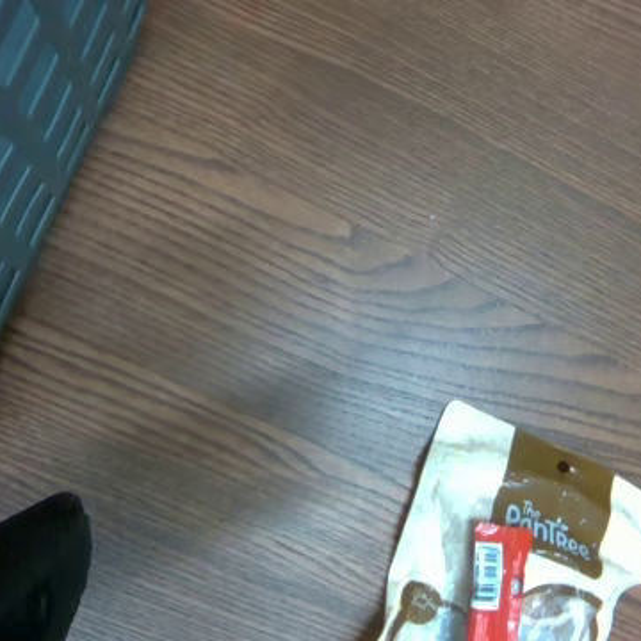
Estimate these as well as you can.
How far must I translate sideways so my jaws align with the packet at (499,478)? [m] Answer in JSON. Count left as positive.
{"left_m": -0.064}
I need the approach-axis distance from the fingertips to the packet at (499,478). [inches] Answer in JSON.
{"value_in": 7.2}
